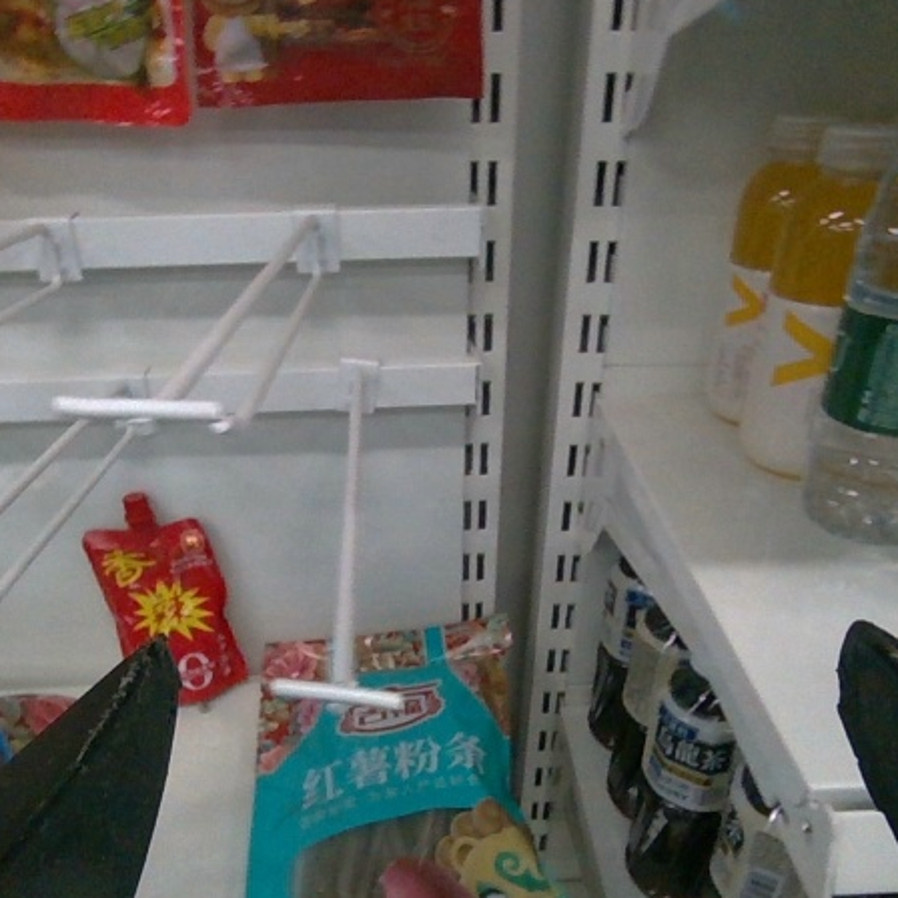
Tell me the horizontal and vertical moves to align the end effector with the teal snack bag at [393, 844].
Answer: Left by 0.031 m, down by 0.351 m.
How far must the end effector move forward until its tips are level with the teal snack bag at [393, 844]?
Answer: 0.229 m.
